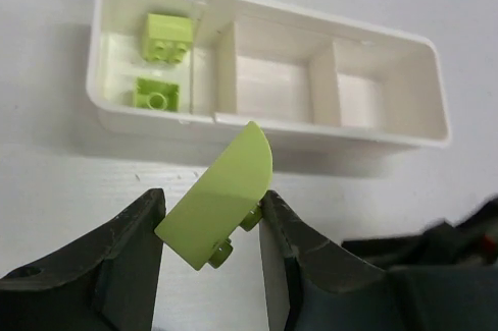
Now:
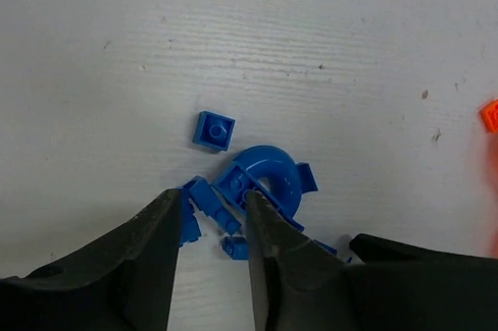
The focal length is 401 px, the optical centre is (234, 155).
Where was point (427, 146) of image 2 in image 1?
hidden
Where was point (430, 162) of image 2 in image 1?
hidden
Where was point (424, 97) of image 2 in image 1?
hidden
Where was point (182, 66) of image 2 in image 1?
hidden
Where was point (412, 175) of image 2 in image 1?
out of view
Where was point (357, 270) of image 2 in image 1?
on the gripper
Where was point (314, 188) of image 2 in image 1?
out of view
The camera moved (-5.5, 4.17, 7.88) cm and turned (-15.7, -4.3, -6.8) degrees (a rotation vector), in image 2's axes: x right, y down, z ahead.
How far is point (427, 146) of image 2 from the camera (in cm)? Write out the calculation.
In image 1: hidden, so can't triangulate
Depth ≈ 23.8 cm
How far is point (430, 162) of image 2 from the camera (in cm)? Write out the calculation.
In image 1: hidden, so can't triangulate
Depth ≈ 23.9 cm
